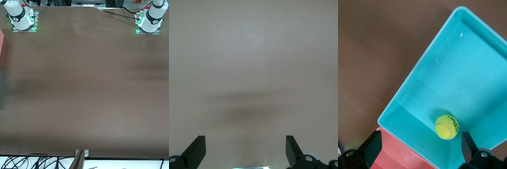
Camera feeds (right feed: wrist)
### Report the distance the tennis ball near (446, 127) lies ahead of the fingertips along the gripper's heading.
about 175mm

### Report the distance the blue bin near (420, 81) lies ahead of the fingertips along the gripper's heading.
about 215mm

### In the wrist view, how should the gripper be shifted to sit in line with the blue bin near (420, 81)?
left: 18mm / up: 45mm

